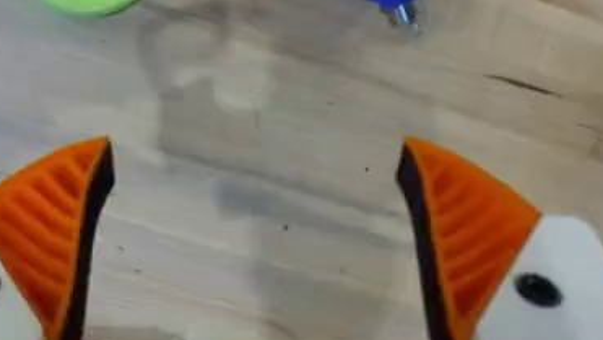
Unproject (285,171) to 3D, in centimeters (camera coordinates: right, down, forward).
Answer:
(-1.2, 0.1, 42.5)

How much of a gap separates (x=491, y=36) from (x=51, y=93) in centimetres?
30.6

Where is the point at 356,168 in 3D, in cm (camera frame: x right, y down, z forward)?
(3.9, -0.2, 43.3)

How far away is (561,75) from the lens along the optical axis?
0.44 metres

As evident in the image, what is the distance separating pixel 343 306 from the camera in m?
0.46

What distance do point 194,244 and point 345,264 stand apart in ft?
0.37

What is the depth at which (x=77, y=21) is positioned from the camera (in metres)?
0.38

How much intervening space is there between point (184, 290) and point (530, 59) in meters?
0.30

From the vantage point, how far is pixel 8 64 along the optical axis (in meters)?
0.37

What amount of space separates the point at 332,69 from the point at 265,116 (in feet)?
0.18

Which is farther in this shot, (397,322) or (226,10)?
(397,322)

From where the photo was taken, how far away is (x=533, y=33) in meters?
0.43

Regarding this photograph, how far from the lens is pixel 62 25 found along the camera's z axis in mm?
374

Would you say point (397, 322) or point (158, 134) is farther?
point (397, 322)

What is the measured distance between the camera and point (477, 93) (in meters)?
0.43

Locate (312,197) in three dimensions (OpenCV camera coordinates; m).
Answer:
(0.007, 0.020, 0.433)

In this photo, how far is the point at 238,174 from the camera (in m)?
0.42

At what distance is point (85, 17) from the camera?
14.76 inches

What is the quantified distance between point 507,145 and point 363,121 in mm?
109

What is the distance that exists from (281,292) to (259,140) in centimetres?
11.6
